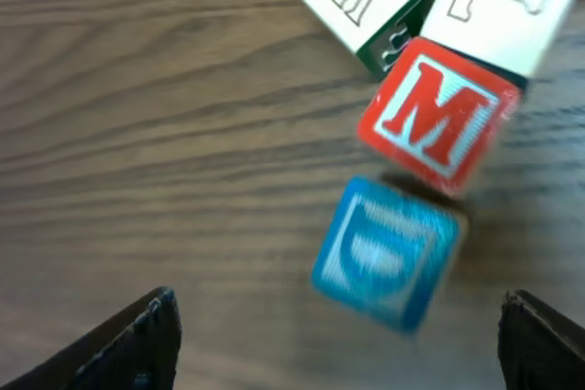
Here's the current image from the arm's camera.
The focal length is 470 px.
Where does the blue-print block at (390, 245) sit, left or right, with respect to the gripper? Right.
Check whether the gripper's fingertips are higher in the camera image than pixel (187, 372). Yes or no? Yes.
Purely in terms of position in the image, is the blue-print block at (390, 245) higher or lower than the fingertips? Higher.
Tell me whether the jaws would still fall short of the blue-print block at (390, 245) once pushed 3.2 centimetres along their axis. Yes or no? No.
